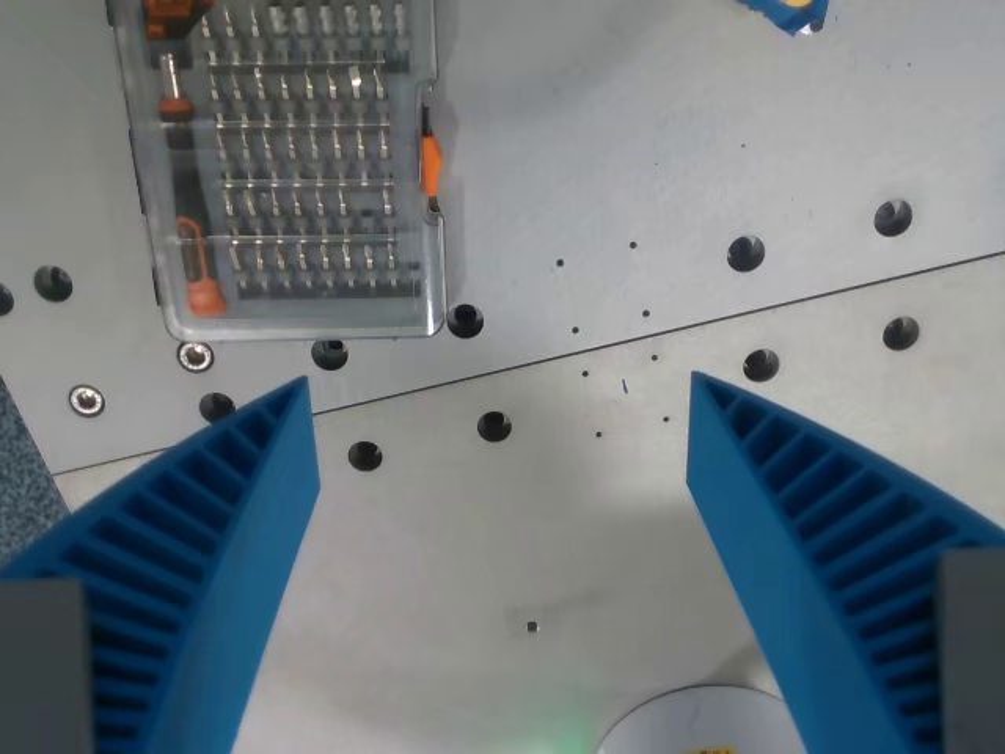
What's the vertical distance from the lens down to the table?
44.2 centimeters
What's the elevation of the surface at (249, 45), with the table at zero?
1.7 centimeters
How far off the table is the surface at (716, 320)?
0.0 centimeters
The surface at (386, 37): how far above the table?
1.5 centimeters
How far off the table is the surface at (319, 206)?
1.6 centimeters
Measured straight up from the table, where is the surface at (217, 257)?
1.5 centimeters
